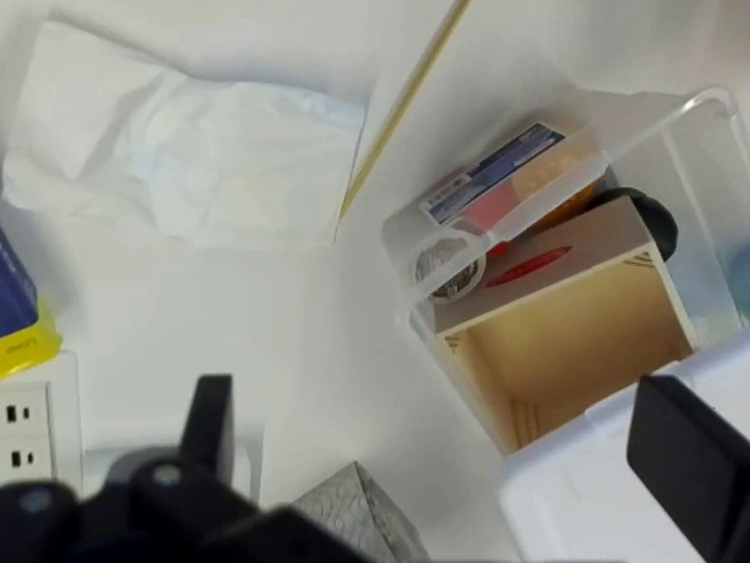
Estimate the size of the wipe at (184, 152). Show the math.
Actual size ≈ 19.5 cm
Edge pixels: (18, 109), (344, 195)
Apparent size = √((344 − 18)² + (195 − 109)²) = 337 px
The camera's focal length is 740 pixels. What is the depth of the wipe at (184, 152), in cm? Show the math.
Distance from the camera = focal length × actual size ÷ apparent size = 740 × 19.5 ÷ 337 = 42.8 cm
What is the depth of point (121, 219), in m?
0.44
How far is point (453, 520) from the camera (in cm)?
64.5
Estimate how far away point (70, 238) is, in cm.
43.9
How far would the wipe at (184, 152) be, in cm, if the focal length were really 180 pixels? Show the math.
Distance from the camera = focal length × actual size ÷ apparent size = 180 × 19.5 ÷ 337 = 10.4 cm
